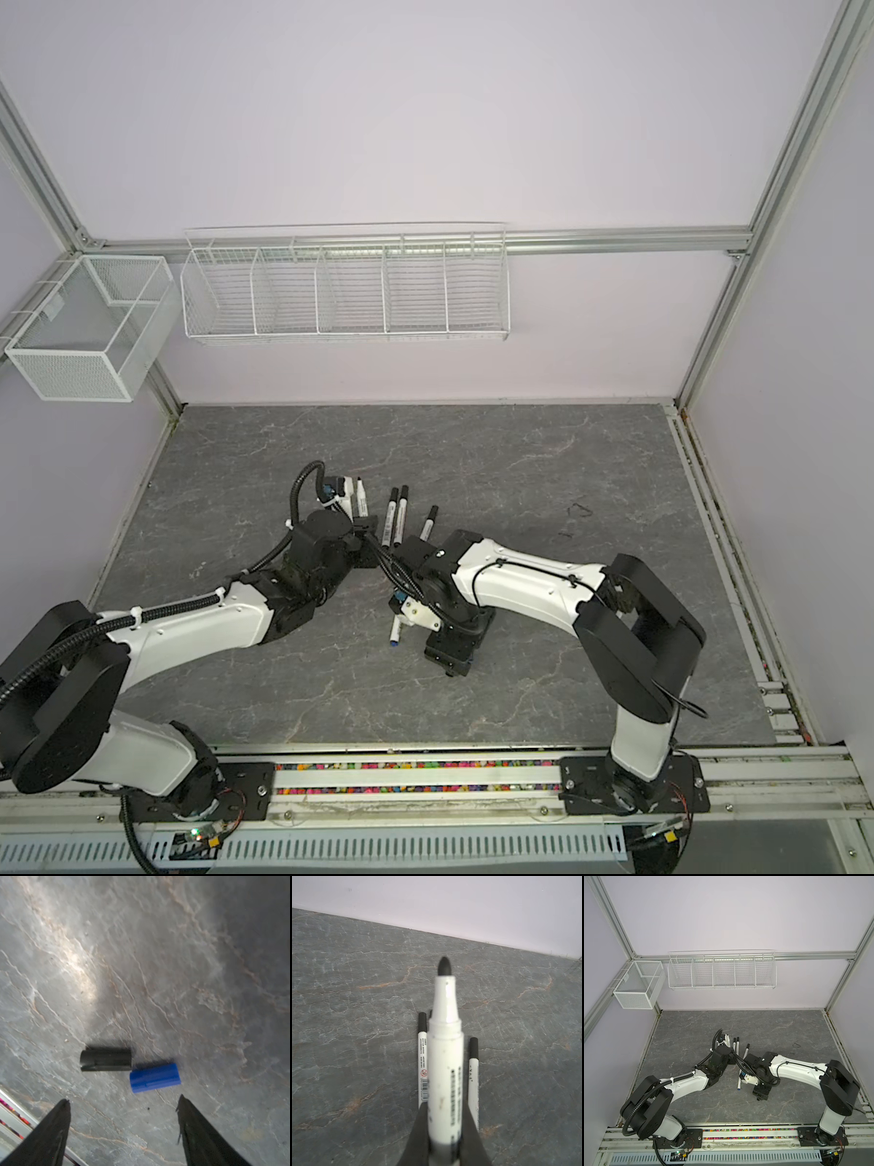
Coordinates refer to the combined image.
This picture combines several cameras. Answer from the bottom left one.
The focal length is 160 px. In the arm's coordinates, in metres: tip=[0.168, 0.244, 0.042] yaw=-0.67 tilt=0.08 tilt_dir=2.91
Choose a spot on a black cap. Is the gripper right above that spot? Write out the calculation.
Black cap: pixel (106, 1059)
Going straight down, the gripper lands at: (124, 1075)
Offset right in the picture ~ -0.013 m
Offset up in the picture ~ 0.011 m
Picture right, in the arm's axes = (cos(yaw), sin(yaw)) = (cos(-0.67), sin(-0.67)) = (0.784, -0.621)
Picture up, in the arm's axes = (-sin(yaw), cos(yaw)) = (0.621, 0.784)
Move = offset right * picture right + offset up * picture up = -0.013 * (0.784, -0.621) + 0.011 * (0.621, 0.784) = (-0.003, 0.017) m
Target = tip + move = (0.168, 0.244) + (-0.003, 0.017) = (0.165, 0.261) m
Length of the move = sqrt((-0.003)**2 + 0.017**2) = 0.017 m
Lined up (within 0.02 m)? 0.017 < 0.02, so yes
